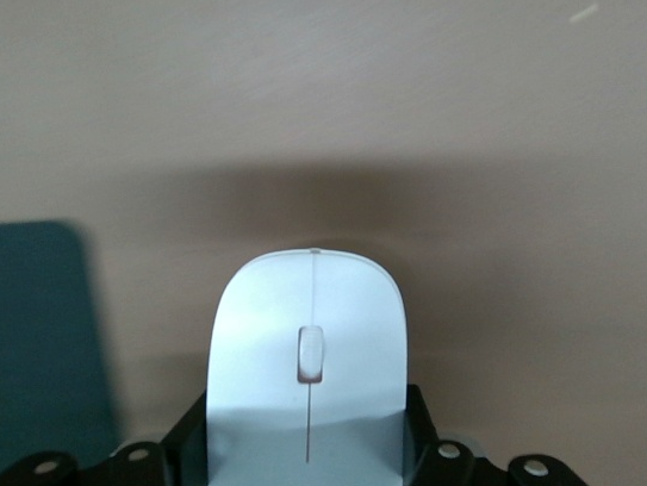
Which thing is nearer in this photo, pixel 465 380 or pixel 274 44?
pixel 274 44

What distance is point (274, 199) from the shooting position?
16.4 centimetres

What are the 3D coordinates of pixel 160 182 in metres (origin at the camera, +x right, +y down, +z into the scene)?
(-0.057, -0.021, 0.162)

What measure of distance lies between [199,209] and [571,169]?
132 millimetres

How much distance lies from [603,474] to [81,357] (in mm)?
220

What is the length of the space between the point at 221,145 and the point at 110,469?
100 millimetres

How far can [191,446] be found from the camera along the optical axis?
128 mm

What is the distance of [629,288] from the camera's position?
0.17 m

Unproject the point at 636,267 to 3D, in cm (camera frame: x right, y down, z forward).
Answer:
(11.9, 0.9, 17.0)

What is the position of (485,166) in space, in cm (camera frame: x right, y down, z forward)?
(5.7, -2.7, 16.0)

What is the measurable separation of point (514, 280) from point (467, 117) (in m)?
0.06

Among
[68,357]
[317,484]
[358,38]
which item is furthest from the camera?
[68,357]

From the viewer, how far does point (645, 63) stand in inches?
5.90

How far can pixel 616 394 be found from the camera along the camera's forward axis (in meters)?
0.18

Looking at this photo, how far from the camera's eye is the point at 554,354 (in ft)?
0.59

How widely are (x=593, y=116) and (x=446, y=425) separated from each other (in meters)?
0.13

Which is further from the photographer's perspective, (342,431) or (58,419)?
(58,419)

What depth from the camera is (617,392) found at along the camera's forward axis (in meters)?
0.18

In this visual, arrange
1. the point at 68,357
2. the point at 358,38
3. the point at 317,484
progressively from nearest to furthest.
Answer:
1. the point at 317,484
2. the point at 358,38
3. the point at 68,357

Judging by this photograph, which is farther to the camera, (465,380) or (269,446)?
(465,380)

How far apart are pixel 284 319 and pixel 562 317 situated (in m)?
0.11

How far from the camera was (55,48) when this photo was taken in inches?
5.90

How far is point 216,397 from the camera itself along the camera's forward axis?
0.424 feet
